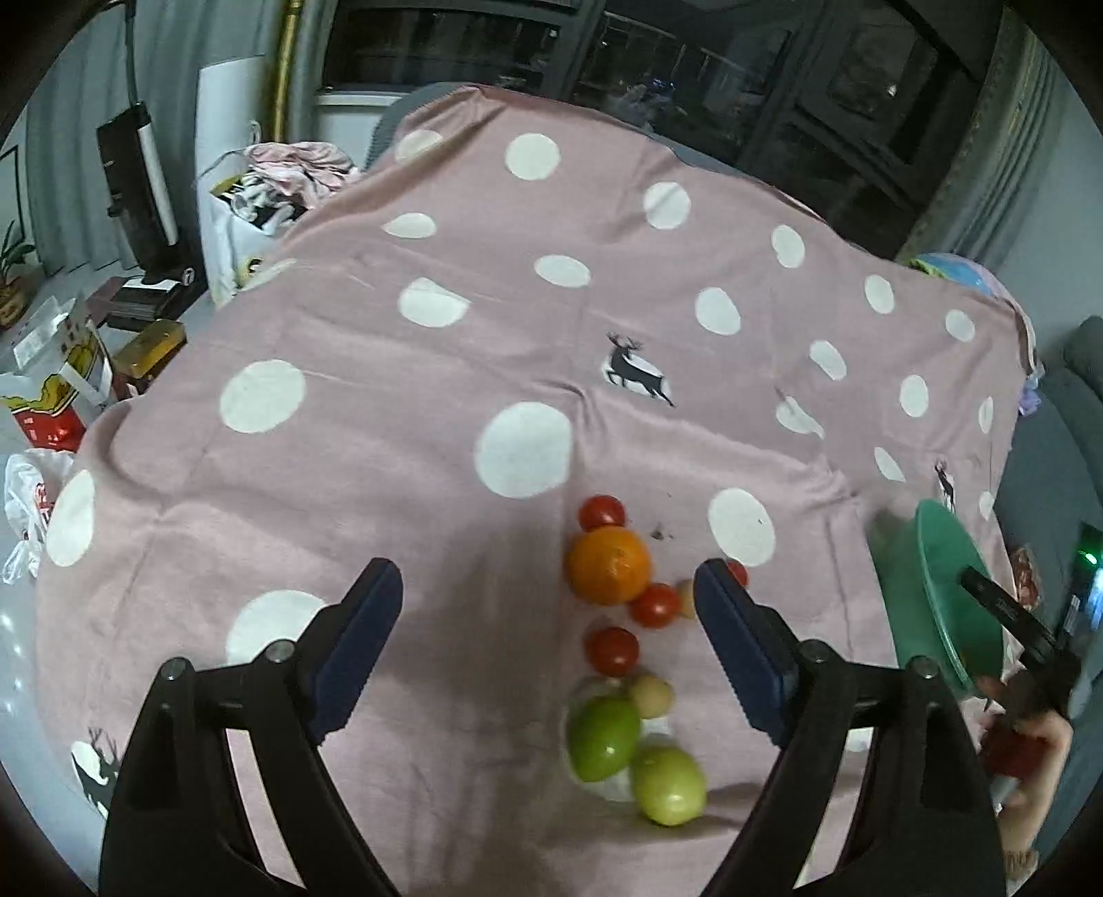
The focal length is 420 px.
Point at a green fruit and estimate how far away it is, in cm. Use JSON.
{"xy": [603, 733], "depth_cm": 16.0}
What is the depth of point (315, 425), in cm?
24.8
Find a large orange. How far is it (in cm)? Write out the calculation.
Location: (606, 562)
Edge pixels: (599, 528), (617, 603)
Size in pixels = sqrt((617 - 599)^2 + (603 - 528)^2) = 77 px
True size ≈ 4.2 cm
Depth = focal length * true size / size in pixels = 420 * 4.2 / 77 = 22.9 cm
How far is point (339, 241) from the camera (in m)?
0.397
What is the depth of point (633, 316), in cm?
44.9
